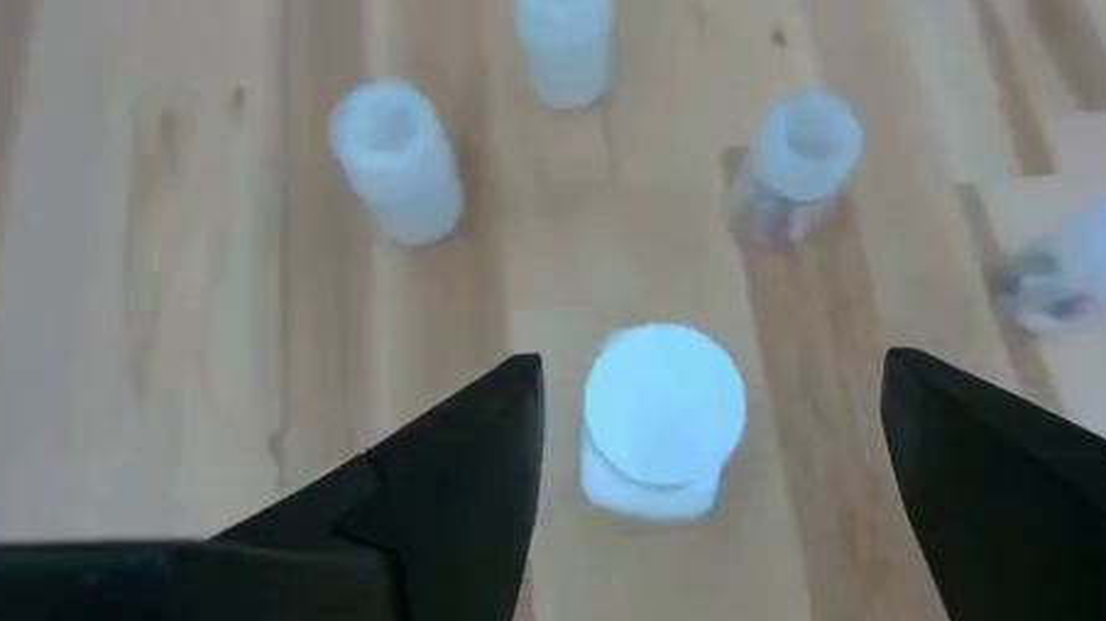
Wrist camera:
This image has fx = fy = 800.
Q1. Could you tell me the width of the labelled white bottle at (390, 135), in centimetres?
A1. 3.2

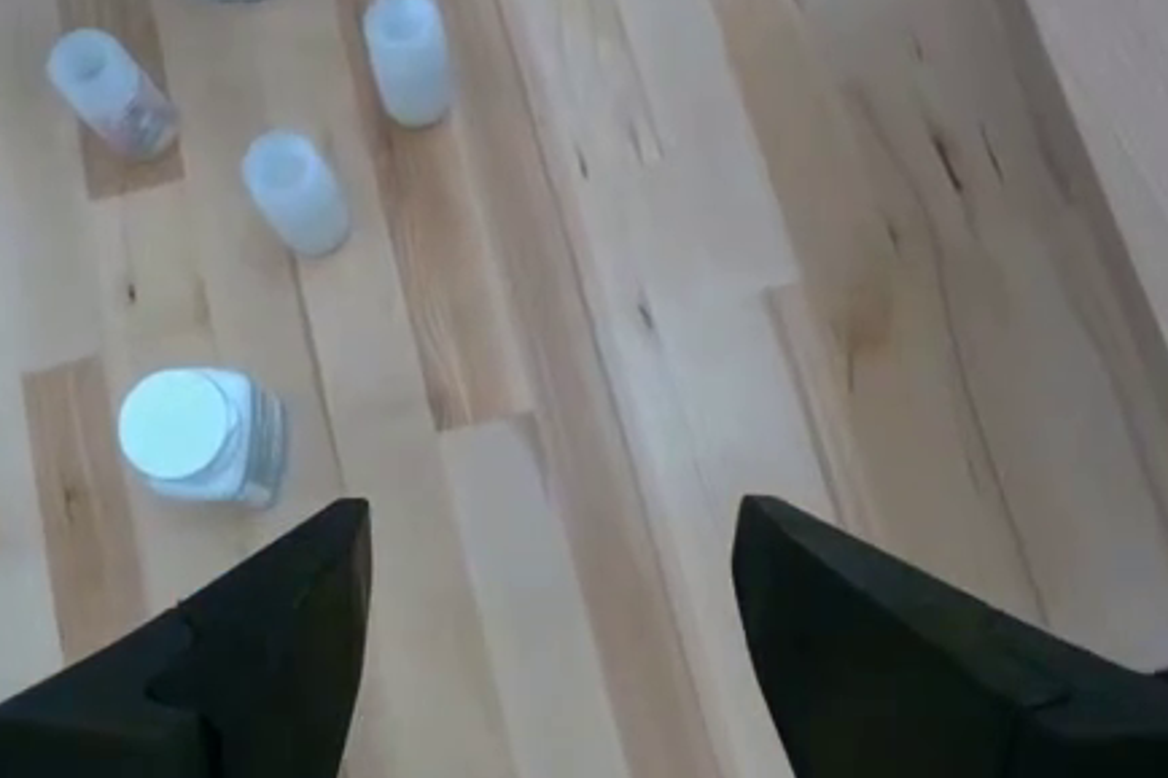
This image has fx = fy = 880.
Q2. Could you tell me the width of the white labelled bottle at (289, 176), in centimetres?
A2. 3.2

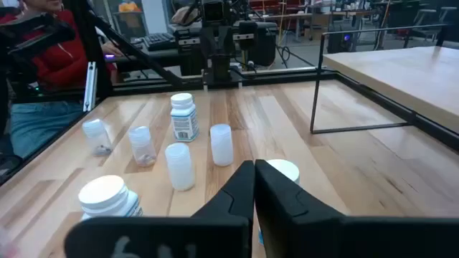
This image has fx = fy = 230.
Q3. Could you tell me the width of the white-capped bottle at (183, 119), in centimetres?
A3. 4.5

